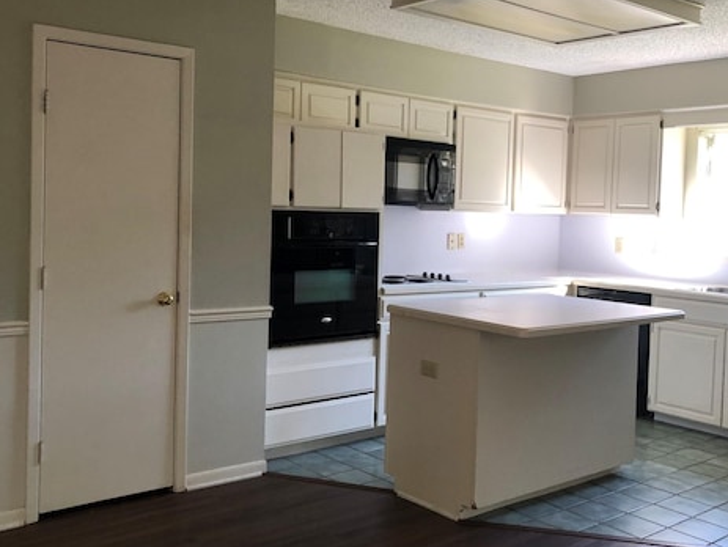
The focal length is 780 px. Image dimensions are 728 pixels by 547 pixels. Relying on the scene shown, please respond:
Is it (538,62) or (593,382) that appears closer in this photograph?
(593,382)

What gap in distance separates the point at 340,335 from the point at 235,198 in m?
1.09

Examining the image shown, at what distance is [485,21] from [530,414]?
1868 mm

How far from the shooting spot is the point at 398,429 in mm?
3734

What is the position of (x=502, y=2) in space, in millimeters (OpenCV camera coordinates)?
(602, -1180, 3323)

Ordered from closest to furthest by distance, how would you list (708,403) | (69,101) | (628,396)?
(69,101), (628,396), (708,403)

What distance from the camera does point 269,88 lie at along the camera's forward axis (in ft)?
12.6

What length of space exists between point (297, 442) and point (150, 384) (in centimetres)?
103

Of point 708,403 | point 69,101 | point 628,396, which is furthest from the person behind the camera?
point 708,403

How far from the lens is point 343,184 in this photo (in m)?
4.45

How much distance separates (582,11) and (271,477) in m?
2.68

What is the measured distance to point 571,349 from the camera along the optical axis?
12.1ft

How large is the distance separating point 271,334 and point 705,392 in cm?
269

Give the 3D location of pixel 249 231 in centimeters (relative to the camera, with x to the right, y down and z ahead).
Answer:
(-56, -21, 385)

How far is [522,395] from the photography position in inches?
138

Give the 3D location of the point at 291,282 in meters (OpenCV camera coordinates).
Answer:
(-0.39, 0.04, 4.22)

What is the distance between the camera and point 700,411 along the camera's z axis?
4792mm

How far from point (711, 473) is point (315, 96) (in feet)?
9.69

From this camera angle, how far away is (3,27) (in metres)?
3.13

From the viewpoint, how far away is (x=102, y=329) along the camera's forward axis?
11.4 feet

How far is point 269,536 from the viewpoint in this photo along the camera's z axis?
3.26 meters

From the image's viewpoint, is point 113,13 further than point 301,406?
No

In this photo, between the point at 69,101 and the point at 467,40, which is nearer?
the point at 69,101
